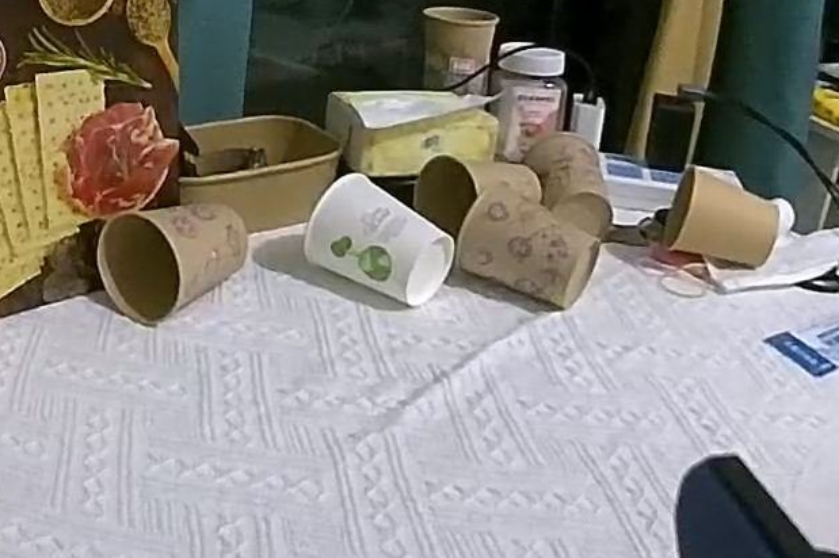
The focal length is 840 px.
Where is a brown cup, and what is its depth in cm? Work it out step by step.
Pixel: (171, 263)
Endpoints: (101, 276), (248, 252)
Apparent size = √((248 − 101)² + (276 − 252)²) = 149 px
Real size ≈ 10.1 cm
Depth = focal length × real size / apparent size = 840 × 10.1 / 149 = 56.9 cm
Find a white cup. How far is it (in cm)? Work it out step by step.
Pixel: (381, 243)
Endpoints: (316, 207), (439, 289)
Apparent size = √((439 − 316)² + (289 − 207)²) = 148 px
Real size ≈ 10.1 cm
Depth = focal length × real size / apparent size = 840 × 10.1 / 148 = 57.3 cm
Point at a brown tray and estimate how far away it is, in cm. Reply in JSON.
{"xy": [264, 183], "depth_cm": 63.8}
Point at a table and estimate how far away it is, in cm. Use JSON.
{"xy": [279, 518], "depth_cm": 37.5}
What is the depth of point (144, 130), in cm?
54.8
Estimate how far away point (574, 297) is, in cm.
56.7
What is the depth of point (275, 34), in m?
1.496
